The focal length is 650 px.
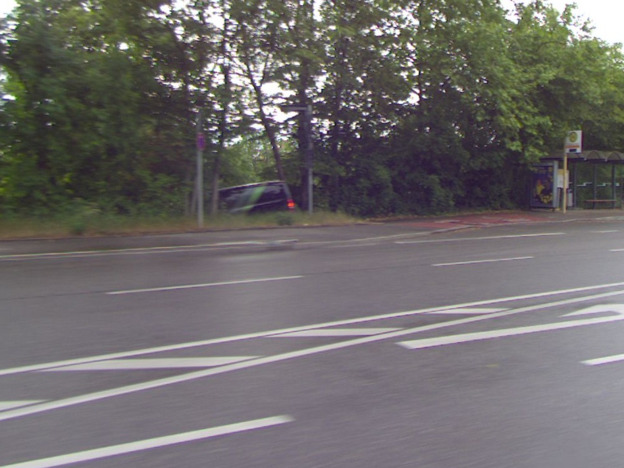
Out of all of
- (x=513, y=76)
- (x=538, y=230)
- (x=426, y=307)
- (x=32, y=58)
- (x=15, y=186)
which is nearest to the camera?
(x=426, y=307)

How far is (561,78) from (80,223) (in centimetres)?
2167

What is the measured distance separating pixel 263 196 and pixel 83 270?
1133cm

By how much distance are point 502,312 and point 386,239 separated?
7.73 meters

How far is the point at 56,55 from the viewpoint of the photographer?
13979 millimetres

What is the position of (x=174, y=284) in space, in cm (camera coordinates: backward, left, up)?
(-913, 190, -66)

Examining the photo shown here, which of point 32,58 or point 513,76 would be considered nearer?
point 32,58

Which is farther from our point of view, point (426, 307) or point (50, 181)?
point (50, 181)

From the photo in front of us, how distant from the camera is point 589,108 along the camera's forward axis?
108ft

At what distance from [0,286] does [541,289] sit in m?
7.39

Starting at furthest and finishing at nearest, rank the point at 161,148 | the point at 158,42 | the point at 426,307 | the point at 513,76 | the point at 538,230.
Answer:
the point at 513,76, the point at 538,230, the point at 161,148, the point at 158,42, the point at 426,307

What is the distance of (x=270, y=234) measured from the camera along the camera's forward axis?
49.9 feet

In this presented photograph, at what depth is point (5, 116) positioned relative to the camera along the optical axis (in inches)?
556

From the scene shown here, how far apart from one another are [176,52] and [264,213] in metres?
4.69

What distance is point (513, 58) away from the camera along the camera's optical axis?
2822 centimetres

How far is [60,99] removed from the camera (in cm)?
1461

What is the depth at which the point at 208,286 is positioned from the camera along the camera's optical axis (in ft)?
29.1

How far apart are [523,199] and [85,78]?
22475mm

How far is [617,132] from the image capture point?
102ft

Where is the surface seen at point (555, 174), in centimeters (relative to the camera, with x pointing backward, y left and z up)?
(-3022, -1152, 272)

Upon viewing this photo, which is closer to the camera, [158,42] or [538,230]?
[158,42]

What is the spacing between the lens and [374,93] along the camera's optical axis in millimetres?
25620

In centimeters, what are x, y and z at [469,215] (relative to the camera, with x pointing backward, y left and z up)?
(-2434, -595, 69)
